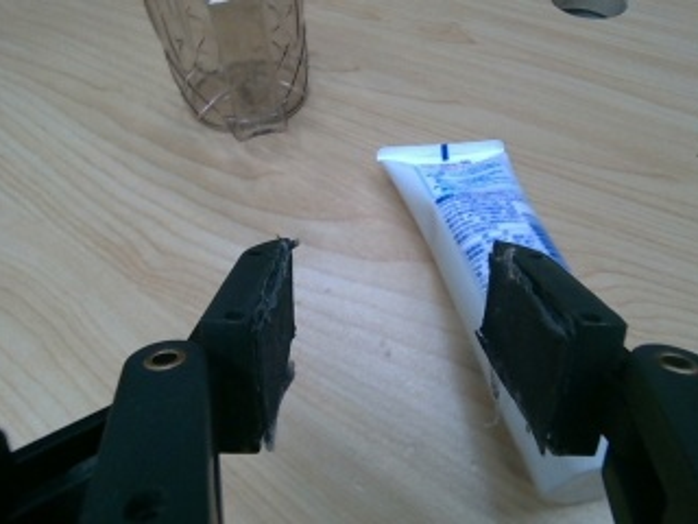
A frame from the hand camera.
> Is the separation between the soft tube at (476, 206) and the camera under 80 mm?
Nope
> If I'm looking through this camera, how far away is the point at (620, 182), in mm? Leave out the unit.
221
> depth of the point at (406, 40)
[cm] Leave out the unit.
30.2
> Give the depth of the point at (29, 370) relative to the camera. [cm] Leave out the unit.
17.7
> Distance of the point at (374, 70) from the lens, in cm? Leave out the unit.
28.3
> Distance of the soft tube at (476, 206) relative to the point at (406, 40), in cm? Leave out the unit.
17.6
